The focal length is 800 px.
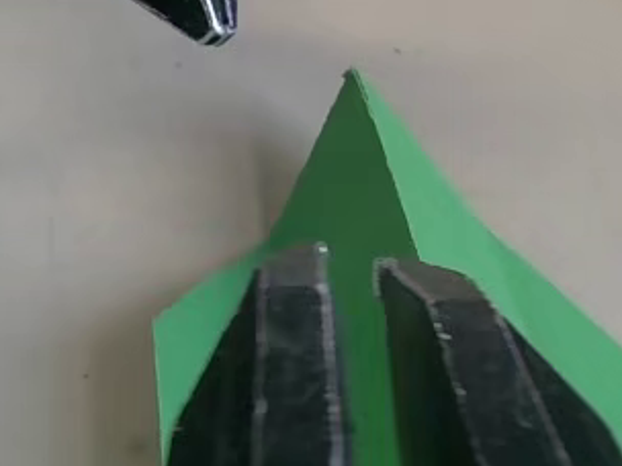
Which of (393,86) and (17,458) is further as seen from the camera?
(393,86)

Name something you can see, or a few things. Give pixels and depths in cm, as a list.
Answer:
- nose [354, 92]: 16.4 cm

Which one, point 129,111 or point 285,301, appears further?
point 129,111

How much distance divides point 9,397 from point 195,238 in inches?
2.24

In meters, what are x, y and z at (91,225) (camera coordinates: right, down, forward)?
(-0.052, -0.002, 0.187)

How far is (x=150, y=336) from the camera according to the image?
173mm

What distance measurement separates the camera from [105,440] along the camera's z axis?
155mm

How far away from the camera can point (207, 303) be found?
0.580 ft

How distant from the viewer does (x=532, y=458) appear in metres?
0.064

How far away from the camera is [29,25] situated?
22.8cm

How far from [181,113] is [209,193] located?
0.097 ft

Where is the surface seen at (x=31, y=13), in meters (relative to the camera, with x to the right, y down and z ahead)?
(-0.083, -0.065, 0.232)

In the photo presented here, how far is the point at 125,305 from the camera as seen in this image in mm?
176

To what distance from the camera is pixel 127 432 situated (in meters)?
0.157

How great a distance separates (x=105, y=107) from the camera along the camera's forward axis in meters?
0.214

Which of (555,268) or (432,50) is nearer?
(555,268)

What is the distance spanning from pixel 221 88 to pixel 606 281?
0.115 m

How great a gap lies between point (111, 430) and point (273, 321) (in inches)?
3.68
